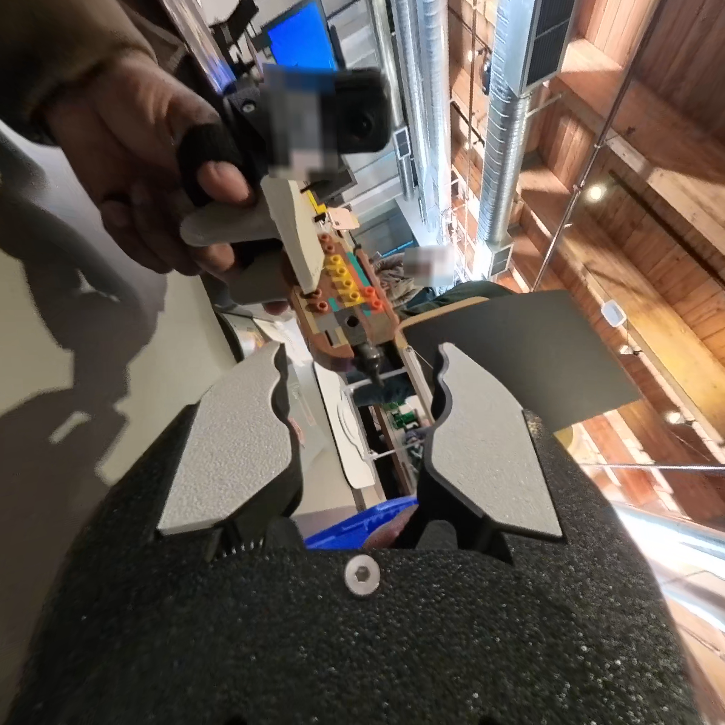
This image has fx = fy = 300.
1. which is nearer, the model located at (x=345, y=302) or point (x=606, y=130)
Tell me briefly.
Looks like the model located at (x=345, y=302).
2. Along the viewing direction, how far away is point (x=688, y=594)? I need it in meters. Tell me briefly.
Roughly 3.06m from the viewpoint.
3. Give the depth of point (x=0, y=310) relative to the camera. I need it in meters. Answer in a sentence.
I'd estimate 0.14m.
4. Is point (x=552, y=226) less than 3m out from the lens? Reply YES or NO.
NO
